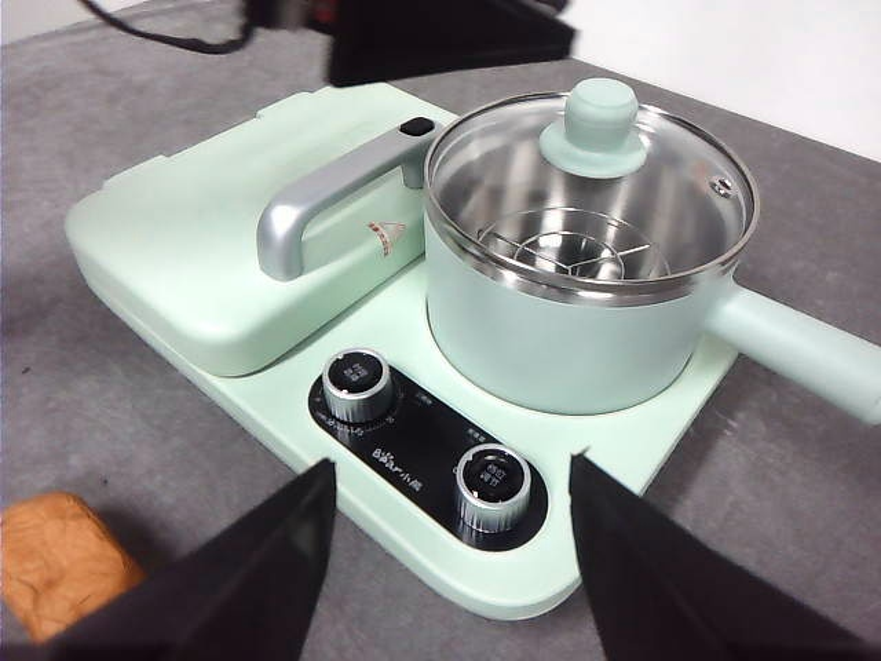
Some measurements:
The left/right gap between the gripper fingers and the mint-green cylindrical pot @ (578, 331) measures 54 millimeters right.
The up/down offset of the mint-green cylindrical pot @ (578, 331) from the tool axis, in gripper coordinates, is 26 millimeters down.
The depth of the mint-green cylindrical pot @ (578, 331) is 268 millimeters.
